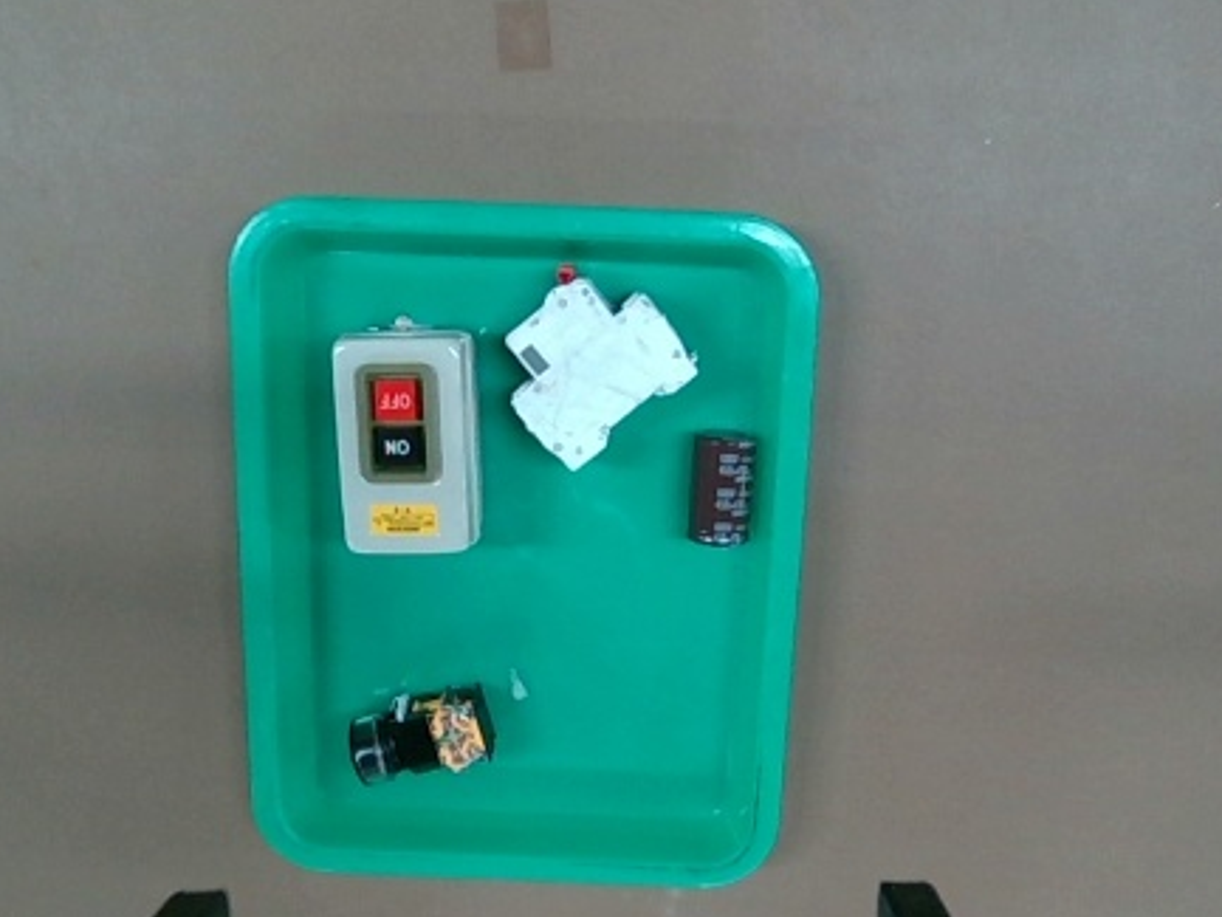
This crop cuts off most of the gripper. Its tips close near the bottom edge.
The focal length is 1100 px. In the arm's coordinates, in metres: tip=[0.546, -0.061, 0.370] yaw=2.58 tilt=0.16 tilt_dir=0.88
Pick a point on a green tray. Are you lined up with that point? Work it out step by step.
Green tray: pixel (650, 644)
Going straight down, the gripper lands at: (623, 432)
Offset right in the picture ~ 0.010 m
Offset up in the picture ~ -0.108 m
Picture right, in the arm's axes = (cos(yaw), sin(yaw)) = (cos(2.58), sin(2.58)) = (-0.846, 0.533)
Picture up, in the arm's axes = (-sin(yaw), cos(yaw)) = (-0.533, -0.846)
Move = offset right * picture right + offset up * picture up = 0.010 * (-0.846, 0.533) + (-0.108) * (-0.533, -0.846) = (0.049, 0.097) m
Goal = tip + move = (0.546, -0.061) + (0.049, 0.097) = (0.595, 0.036) m
Length of the move = sqrt(0.049**2 + 0.097**2) = 0.109 m
Lined up (within 0.02 m)? 0.109 >= 0.02, so no
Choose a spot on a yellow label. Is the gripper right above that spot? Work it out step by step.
Yellow label: pixel (404, 523)
Going straight down, the gripper lands at: (623, 432)
Offset right in the picture ~ -0.097 m
Offset up in the picture ~ -0.029 m
Picture right, in the arm's axes = (cos(yaw), sin(yaw)) = (cos(2.58), sin(2.58)) = (-0.846, 0.533)
Picture up, in the arm's axes = (-sin(yaw), cos(yaw)) = (-0.533, -0.846)
Move = offset right * picture right + offset up * picture up = -0.097 * (-0.846, 0.533) + (-0.029) * (-0.533, -0.846) = (0.098, -0.027) m
Goal = tip + move = (0.546, -0.061) + (0.098, -0.027) = (0.644, -0.088) m
Length of the move = sqrt(0.098**2 + (-0.027)**2) = 0.102 m
Lined up (within 0.02 m)? 0.102 >= 0.02, so no
